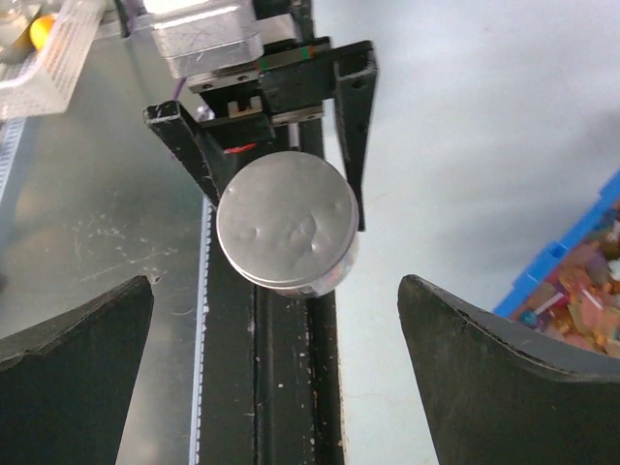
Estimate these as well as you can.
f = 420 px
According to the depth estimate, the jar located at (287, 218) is 24.2 cm from the camera.
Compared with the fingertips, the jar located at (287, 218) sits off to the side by 0.8 cm to the right.
